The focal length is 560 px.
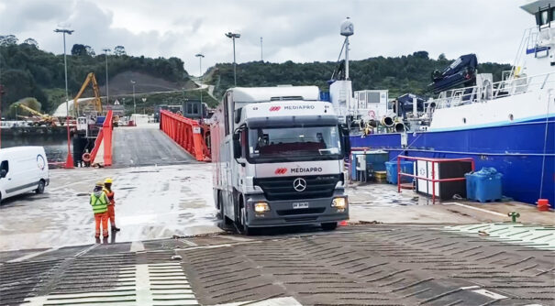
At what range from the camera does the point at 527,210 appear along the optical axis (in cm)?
1517

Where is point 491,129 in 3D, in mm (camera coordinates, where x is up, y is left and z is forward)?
(750, -6851, 17891)

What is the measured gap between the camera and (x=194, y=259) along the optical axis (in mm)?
9609

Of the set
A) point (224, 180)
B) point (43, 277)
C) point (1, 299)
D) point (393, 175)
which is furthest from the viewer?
point (393, 175)

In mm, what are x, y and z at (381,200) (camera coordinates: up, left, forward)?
(-1605, -3523, 18969)

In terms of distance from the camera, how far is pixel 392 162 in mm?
23656

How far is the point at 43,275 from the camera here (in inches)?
348

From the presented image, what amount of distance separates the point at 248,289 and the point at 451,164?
12328 millimetres

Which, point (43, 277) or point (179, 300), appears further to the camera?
point (43, 277)

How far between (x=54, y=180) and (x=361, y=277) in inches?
1087

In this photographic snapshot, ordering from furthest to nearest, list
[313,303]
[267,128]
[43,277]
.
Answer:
[267,128], [43,277], [313,303]

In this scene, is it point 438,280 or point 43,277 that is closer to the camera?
point 438,280

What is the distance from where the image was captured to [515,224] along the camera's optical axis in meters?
12.5

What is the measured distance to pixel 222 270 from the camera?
27.7ft

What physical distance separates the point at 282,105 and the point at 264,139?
2.80 feet

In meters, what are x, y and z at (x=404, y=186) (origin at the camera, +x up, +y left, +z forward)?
(-1.31, -4.95, 21.81)

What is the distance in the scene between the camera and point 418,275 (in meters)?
7.34

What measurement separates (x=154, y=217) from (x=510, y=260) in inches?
449

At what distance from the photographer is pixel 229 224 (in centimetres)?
1514

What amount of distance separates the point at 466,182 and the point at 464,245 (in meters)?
8.59

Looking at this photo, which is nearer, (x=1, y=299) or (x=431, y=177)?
(x=1, y=299)

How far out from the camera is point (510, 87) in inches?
762

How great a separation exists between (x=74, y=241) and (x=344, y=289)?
9183mm
